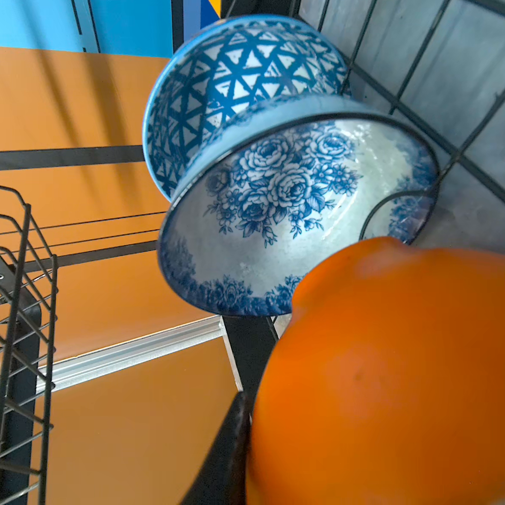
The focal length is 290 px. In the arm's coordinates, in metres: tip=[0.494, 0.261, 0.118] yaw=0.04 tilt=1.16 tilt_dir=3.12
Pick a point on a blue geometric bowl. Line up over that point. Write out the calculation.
Blue geometric bowl: at (230, 80)
Going straight down, the gripper lands at: (469, 321)
Error right in the image ~ -0.094 m
Error up in the image ~ 0.095 m
Image right, in the arm's axes = (cos(yaw), sin(yaw)) = (cos(0.04), sin(0.04)) = (0.999, 0.040)
Image up, in the arm's axes = (-sin(yaw), cos(yaw)) = (-0.040, 0.999)
Move = error right * image right + error up * image up = -0.094 * (0.999, 0.040) + 0.095 * (-0.040, 0.999) = (-0.098, 0.091) m
Goal = tip + move = (0.494, 0.261) + (-0.098, 0.091) = (0.396, 0.352) m
Length of the move = sqrt((-0.098)**2 + 0.091**2) = 0.134 m
Already lined up (within 0.02 m)? 0.134 >= 0.02, so no
